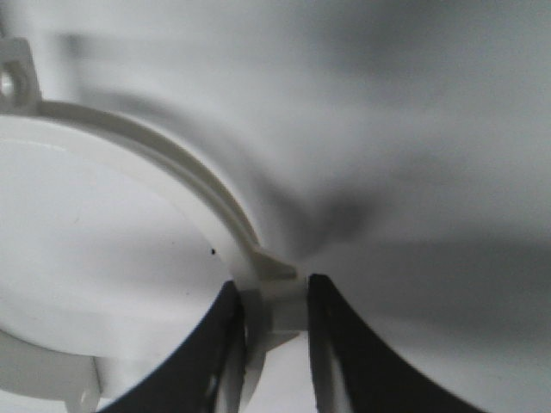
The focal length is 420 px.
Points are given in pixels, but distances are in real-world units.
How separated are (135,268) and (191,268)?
0.066 ft

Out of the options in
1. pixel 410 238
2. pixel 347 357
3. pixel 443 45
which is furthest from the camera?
pixel 410 238

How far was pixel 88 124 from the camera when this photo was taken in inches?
3.82

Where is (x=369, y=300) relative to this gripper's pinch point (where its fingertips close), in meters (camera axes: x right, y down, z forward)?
(0.031, 0.004, 0.032)

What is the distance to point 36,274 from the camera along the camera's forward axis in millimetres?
150

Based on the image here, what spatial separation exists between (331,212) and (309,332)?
0.193 feet

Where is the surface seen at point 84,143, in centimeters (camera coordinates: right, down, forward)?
(-4.1, -1.2, 9.4)

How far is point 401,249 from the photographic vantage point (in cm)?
14.0

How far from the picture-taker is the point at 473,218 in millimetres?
133

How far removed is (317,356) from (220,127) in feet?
0.26

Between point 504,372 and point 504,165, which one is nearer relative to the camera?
point 504,165

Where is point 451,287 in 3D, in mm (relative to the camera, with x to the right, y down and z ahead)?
(60, 30, 142)

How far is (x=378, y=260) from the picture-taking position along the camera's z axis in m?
0.14

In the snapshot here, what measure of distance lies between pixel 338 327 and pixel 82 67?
10.5 cm

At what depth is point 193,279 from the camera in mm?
148

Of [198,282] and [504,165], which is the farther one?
[198,282]

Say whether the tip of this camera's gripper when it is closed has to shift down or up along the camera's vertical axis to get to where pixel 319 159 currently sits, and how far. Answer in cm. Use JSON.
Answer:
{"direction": "up", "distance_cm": 4.4}

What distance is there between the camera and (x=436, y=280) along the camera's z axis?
142 mm

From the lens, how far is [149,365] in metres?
0.16

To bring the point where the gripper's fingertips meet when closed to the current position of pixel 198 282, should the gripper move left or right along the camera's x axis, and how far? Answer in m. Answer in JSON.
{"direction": "left", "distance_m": 0.029}

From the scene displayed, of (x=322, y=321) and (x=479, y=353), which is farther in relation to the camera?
(x=479, y=353)

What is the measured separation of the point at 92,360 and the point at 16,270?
4.2cm

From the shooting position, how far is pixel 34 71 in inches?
4.06

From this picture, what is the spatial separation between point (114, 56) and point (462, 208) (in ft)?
0.38

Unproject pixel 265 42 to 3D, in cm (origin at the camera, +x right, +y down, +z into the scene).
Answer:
(-0.2, -4.4, 12.2)

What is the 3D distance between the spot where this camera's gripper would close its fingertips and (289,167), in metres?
0.04

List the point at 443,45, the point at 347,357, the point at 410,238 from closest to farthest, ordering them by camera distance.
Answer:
the point at 347,357, the point at 443,45, the point at 410,238
